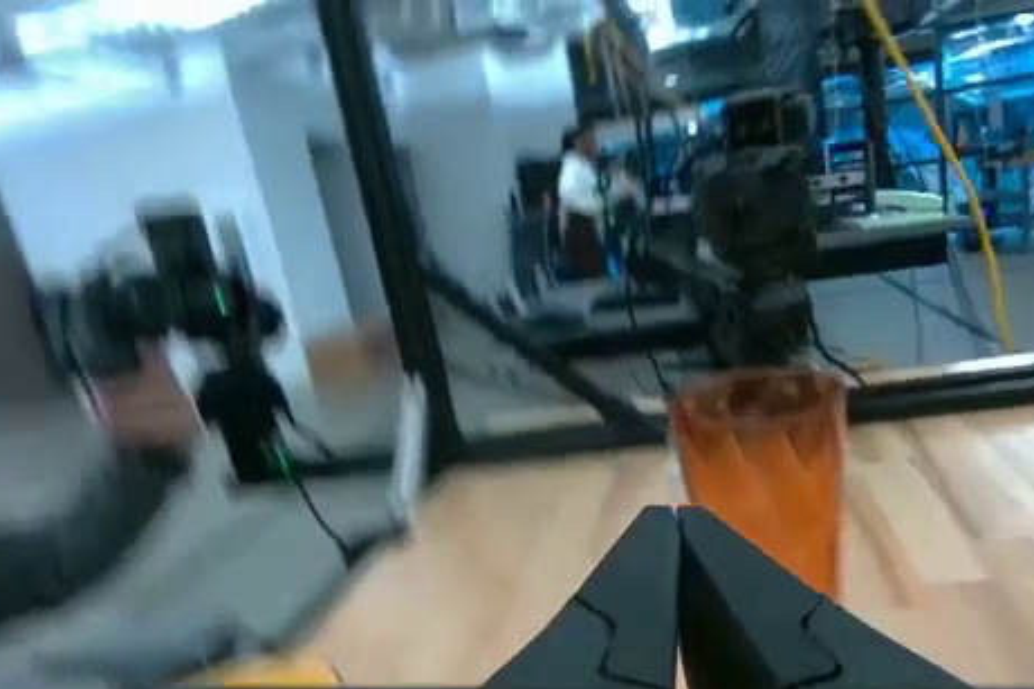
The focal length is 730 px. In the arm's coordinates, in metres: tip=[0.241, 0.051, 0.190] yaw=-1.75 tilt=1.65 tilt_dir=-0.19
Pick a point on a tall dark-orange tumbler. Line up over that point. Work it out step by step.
Tall dark-orange tumbler: pixel (756, 458)
Going straight down, the gripper lands: below the picture
Gap right in the picture ~ 0.040 m
Gap up in the picture ~ 0.192 m
Picture right, in the arm's axes = (cos(yaw), sin(yaw)) = (cos(-1.75), sin(-1.75)) = (-0.178, -0.984)
Picture up, in the arm's axes = (-sin(yaw), cos(yaw)) = (0.984, -0.178)
Move = gap right * picture right + gap up * picture up = 0.040 * (-0.178, -0.984) + 0.192 * (0.984, -0.178) = (0.182, -0.074) m
Goal = tip + move = (0.241, 0.051) + (0.182, -0.074) = (0.423, -0.023) m
Length of the move = sqrt(0.182**2 + (-0.074)**2) = 0.196 m
Lined up before moving (within 0.02 m)? 0.196 >= 0.02, so no
